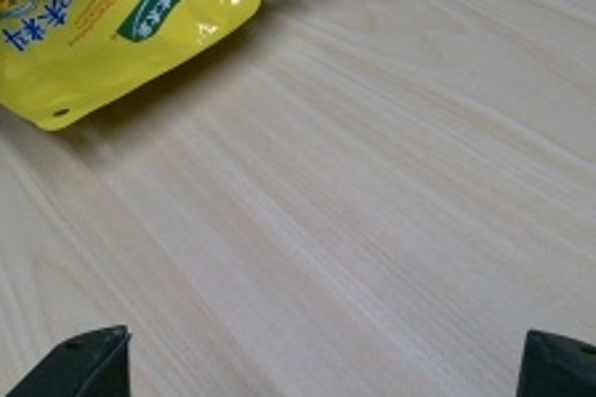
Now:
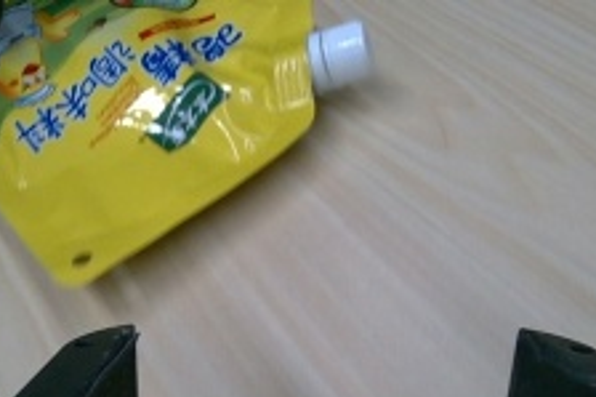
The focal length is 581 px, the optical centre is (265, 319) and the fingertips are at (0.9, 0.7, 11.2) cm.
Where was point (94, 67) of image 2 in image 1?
out of view
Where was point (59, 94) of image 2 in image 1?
[41, 8]
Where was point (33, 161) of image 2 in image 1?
[18, 57]
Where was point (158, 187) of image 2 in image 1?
[127, 64]
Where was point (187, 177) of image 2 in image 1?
[152, 56]
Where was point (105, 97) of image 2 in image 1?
[81, 7]
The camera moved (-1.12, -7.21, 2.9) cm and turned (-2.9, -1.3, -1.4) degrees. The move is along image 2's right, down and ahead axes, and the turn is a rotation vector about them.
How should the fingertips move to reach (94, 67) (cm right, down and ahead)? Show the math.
Match in image 1: out of view, so can't triangulate
Estimated depth ~ 24.1 cm
Right of the camera = (x - centre x) * depth / focal length = (94 - 265) * 24.1 / 581 = -7.1 cm
Down from the camera = (y - centre y) * depth / focal length = (67 - 319) * 24.1 / 581 = -10.5 cm
From the fingertips = (right, down, depth) - fingertips = (-7.1, -10.5, 24.1) - (0.9, 0.7, 11.2) = (-8.0, -11.2, 12.9) cm
Is that point where the fingertips would close? no
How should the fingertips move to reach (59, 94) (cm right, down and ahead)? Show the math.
Match in image 1: (41, 8)
Lens distortion: small
Without the rotation = (41, 8) rotated by (2.9, 1.3, 1.4) degrees = (58, -33)
Parallax in y = -33 - 94 = -127 px
Pixels from centre = -33 - 319 = -352 px
Depth = (focal length * move down - pixels from centre * move ahead) / parallax = (581 * (-7.21) - (-352) * 2.9) / (-127) = (-4189.01 - (-1020.8)) / (-127) = -3168.21 / (-127) = 24.9 cm
Right of the camera = (x - centre x) * depth / focal length = (59 - 265) * 24.9 / 581 = -8.8 cm
Down from the camera = (y - centre y) * depth / focal length = (94 - 319) * 24.9 / 581 = -9.6 cm
From the fingertips = (right, down, depth) - fingertips = (-8.8, -9.6, 24.9) - (0.9, 0.7, 11.2) = (-9.7, -10.3, 13.7) cm
Is that point where the fingertips would close? no
